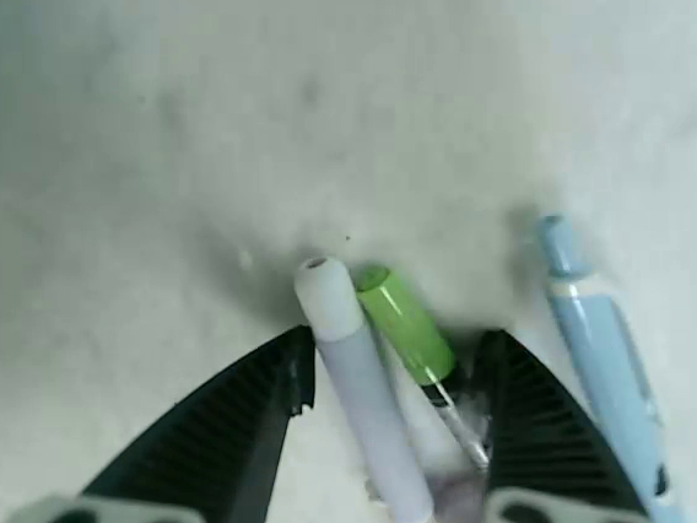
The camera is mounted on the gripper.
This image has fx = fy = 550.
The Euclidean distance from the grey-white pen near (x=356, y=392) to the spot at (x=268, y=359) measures 0.02 metres.
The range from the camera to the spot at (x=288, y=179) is 0.11 metres.
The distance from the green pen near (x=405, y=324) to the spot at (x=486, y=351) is 0.02 metres.
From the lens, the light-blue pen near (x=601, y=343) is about 0.12 metres away.
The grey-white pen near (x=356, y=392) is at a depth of 0.13 metres.
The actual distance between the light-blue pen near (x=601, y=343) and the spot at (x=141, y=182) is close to 0.10 metres.
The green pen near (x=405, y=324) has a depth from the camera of 0.12 metres.
